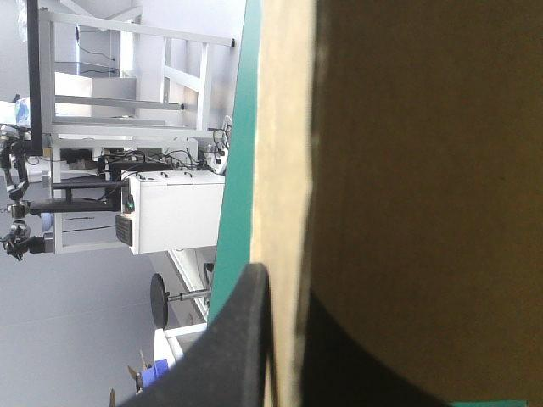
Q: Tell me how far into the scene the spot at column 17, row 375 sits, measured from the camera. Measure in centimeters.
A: 291.7 centimeters
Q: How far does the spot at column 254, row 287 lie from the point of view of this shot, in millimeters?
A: 99 millimeters
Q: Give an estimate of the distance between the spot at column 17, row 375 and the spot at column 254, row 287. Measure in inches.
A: 139.8 inches
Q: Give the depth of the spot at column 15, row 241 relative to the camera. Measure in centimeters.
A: 257.8 centimeters
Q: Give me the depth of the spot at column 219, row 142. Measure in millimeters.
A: 2594 millimeters
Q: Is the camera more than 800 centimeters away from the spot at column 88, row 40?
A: nope
